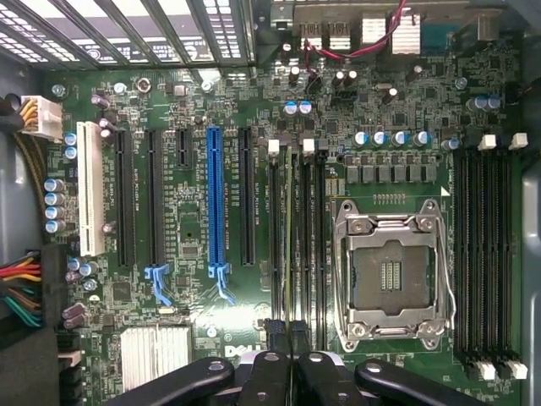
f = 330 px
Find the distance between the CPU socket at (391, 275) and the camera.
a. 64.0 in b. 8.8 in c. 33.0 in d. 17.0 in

b

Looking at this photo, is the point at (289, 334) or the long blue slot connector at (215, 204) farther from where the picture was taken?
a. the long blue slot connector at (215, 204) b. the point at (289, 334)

a

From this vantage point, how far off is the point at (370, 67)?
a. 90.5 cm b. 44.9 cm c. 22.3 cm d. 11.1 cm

c

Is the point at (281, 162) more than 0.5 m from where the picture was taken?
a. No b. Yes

a

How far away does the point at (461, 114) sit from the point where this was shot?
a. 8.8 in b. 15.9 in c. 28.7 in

a

